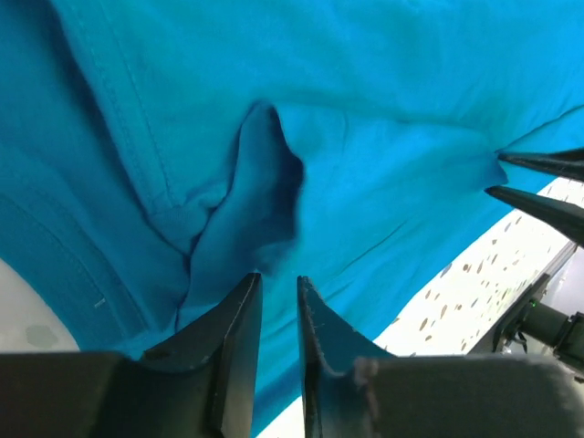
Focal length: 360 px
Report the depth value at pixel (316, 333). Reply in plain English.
Estimated at 8.5 cm.
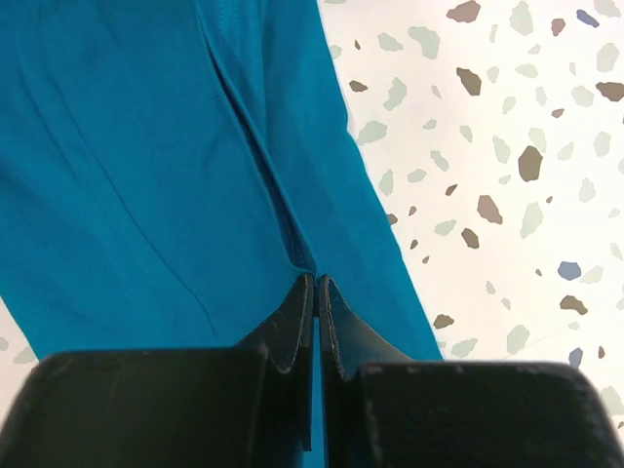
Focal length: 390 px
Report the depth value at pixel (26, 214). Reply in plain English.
Estimated at 19.1 cm.
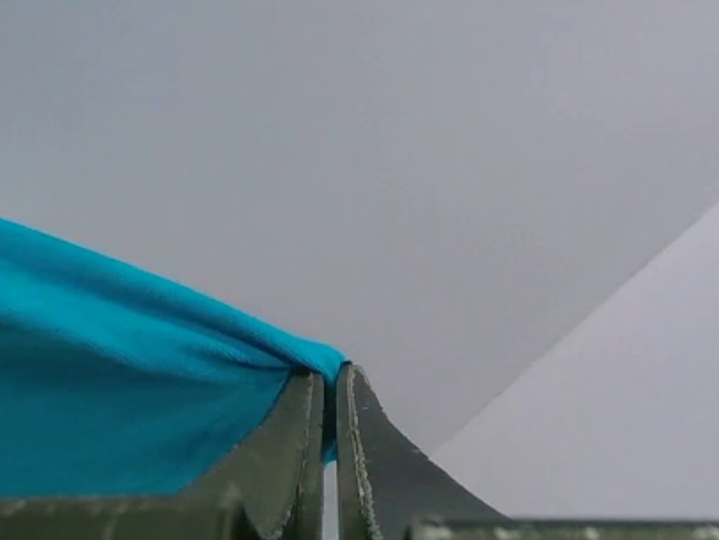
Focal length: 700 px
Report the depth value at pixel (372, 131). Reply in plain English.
Estimated at 49.1 cm.
